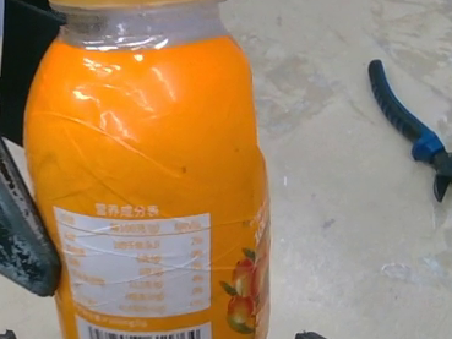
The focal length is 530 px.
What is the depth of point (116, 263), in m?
0.122
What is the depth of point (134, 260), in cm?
12.0
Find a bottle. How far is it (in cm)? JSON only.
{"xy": [141, 141], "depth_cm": 11.0}
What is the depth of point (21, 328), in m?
0.444
